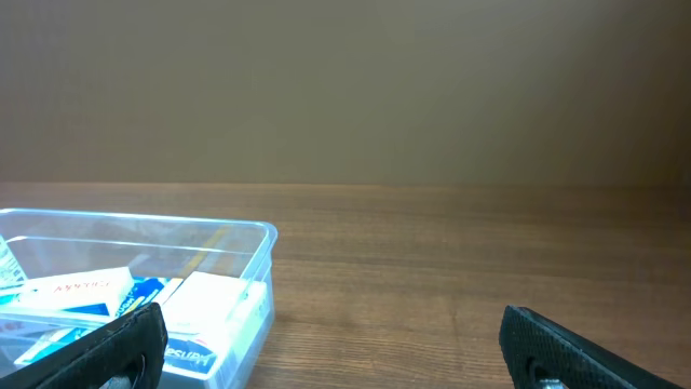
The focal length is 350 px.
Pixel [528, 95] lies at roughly 542 mm from the camera.
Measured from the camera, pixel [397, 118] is 576 mm away.
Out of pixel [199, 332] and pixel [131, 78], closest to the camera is pixel [199, 332].
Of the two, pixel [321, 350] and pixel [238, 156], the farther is pixel [238, 156].
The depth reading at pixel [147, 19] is 537 mm.
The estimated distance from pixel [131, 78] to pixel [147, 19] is 102 mm.
